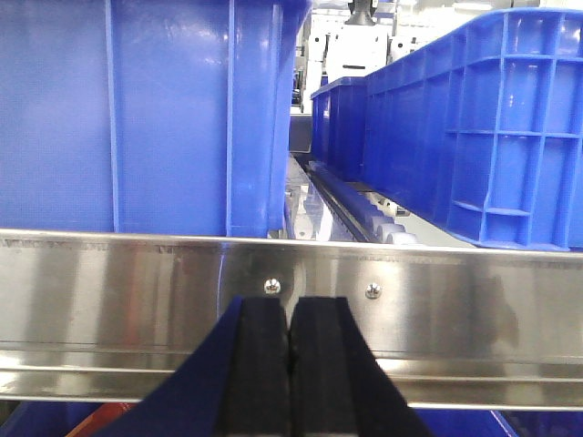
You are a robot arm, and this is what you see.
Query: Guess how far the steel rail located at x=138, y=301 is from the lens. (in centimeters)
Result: About 25.9 centimeters
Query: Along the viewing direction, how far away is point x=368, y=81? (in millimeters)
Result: About 647 millimeters
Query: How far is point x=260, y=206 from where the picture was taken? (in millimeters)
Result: About 280 millimeters
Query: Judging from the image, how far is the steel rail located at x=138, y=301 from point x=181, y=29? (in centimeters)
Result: About 15.7 centimeters
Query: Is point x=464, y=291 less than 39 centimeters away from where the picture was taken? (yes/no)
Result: Yes
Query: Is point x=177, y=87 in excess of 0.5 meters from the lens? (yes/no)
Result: No
